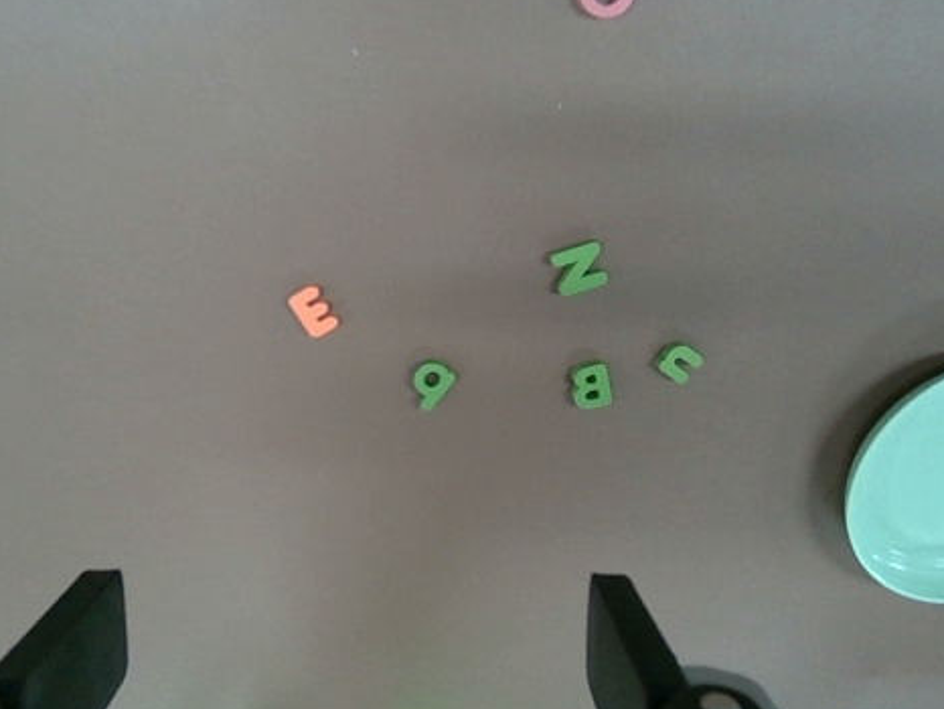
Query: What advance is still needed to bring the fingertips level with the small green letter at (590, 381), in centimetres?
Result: ~36.9 centimeters
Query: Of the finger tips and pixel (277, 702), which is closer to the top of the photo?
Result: The finger tips
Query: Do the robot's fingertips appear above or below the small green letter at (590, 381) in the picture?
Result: Below
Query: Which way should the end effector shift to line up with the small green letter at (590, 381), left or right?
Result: Right
